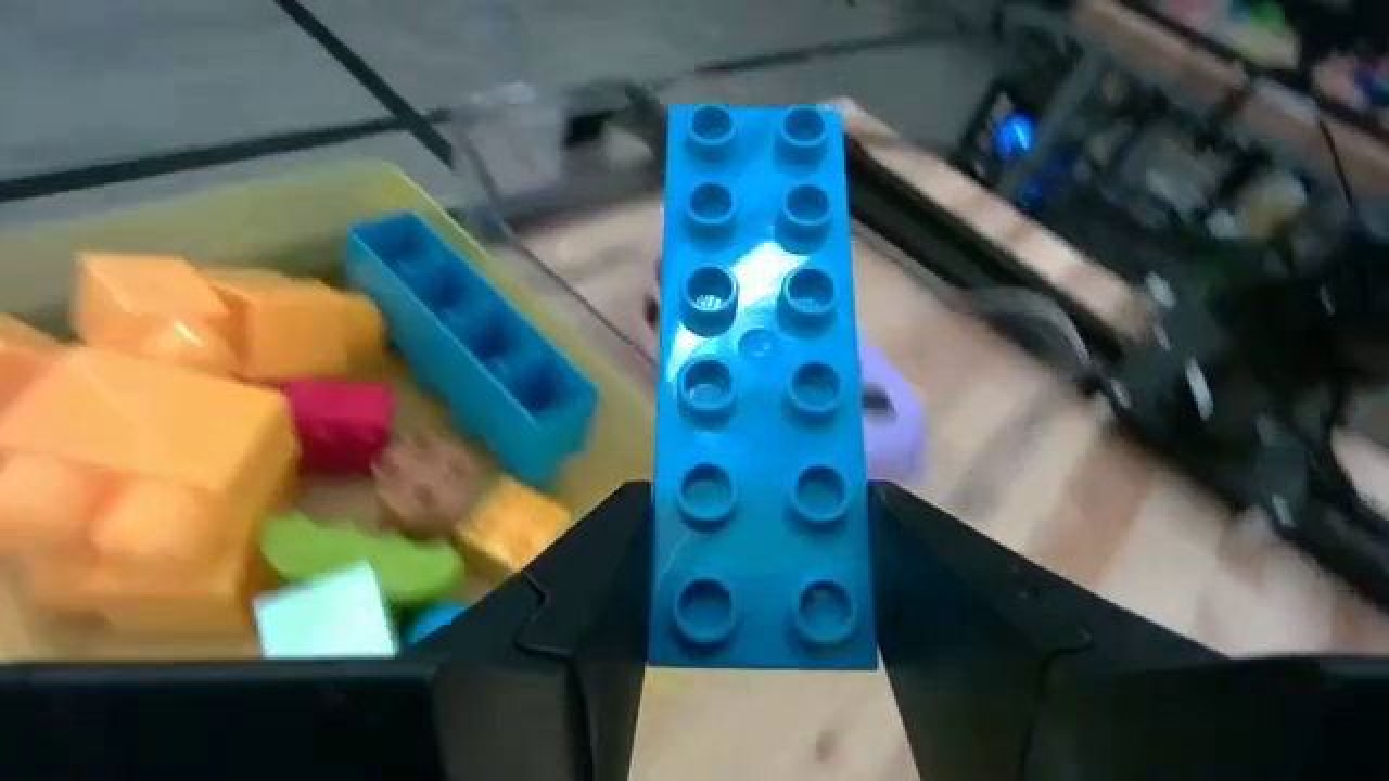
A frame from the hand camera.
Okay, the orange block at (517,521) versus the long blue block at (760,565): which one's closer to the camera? Should be the long blue block.
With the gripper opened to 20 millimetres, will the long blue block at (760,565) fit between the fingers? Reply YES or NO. NO
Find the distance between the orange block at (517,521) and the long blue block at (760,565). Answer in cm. ~18.8 centimetres
